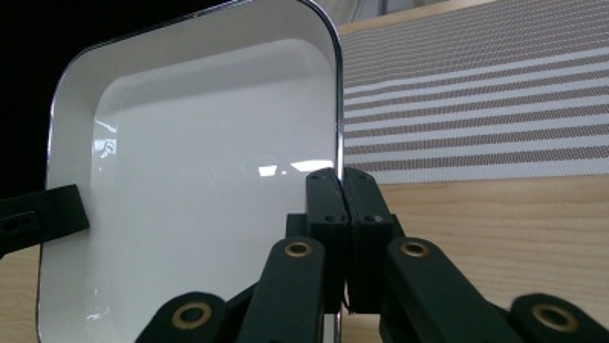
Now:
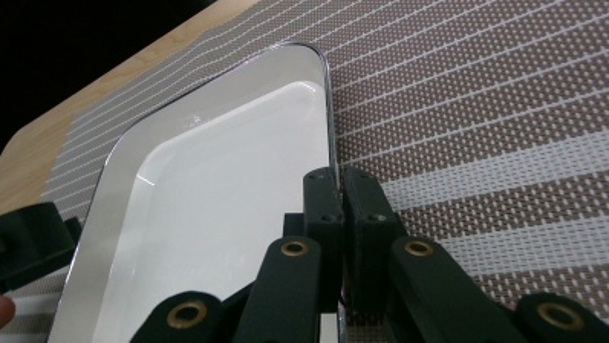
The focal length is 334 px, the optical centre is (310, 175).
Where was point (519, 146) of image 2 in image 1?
[510, 62]
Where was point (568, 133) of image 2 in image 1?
[524, 59]
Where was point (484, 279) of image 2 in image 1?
[494, 86]
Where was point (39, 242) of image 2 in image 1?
moved
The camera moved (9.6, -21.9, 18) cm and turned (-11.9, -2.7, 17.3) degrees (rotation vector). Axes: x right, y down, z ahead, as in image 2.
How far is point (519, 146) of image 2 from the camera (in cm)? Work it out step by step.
Same point in image 1: (510, 62)
Lens distortion: small
With the camera's turn undone = (510, 62) rotated by (11.9, 2.7, -17.3) degrees = (497, -95)
Disparity in y = -95 − 146 = -241 px
Pixels from centre = -95 − 175 = -270 px
Depth = (focal length × move down − pixels from centre × move ahead) / disparity = (334 × (-21.9) − (-270) × 18) / (-241) = (-7314.6 − (-4860)) / (-241) = -2454.6 / (-241) = 10.2 cm
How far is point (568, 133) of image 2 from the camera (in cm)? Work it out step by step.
Same point in image 1: (524, 59)
Lens distortion: small
With the camera's turn undone = (524, 59) rotated by (11.9, 2.7, -17.3) degrees = (513, -105)
Disparity in y = -105 − 133 = -238 px
Pixels from centre = -105 − 175 = -280 px
Depth = (focal length × move down − pixels from centre × move ahead) / disparity = (334 × (-21.9) − (-280) × 18) / (-238) = (-7314.6 − (-5040)) / (-238) = -2274.6 / (-238) = 9.6 cm
